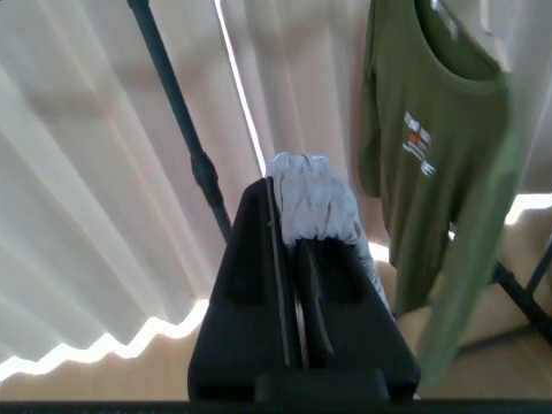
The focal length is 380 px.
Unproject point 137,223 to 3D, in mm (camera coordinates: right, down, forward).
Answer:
(-322, 38, 847)

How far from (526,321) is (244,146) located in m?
0.967

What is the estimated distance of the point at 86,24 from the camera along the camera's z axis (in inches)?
21.51

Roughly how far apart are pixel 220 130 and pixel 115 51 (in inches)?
9.07

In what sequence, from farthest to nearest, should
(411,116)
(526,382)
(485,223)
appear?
(526,382)
(411,116)
(485,223)

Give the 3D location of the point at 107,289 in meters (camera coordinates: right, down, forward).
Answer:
(-0.459, 0.224, 0.987)

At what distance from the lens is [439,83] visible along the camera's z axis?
1.370 feet

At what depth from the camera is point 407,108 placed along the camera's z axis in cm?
51.4

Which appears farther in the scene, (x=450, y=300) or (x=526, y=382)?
(x=526, y=382)

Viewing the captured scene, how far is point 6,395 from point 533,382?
1.599m

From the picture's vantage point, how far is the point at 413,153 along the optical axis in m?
0.525

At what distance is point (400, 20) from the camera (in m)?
0.460

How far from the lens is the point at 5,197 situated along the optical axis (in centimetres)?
71.6

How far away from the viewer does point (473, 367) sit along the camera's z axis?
1080mm

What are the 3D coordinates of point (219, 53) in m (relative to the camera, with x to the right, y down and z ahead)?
(-0.096, -0.259, 0.621)

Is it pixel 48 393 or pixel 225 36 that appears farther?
pixel 48 393

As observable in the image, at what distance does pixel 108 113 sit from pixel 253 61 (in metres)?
0.274

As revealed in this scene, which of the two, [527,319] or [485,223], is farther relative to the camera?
[527,319]

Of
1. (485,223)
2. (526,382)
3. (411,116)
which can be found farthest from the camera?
(526,382)

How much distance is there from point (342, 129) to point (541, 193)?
763mm

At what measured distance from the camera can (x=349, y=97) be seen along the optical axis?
2.486 feet

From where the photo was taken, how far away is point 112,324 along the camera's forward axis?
3.616 ft

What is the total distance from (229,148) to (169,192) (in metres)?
0.167
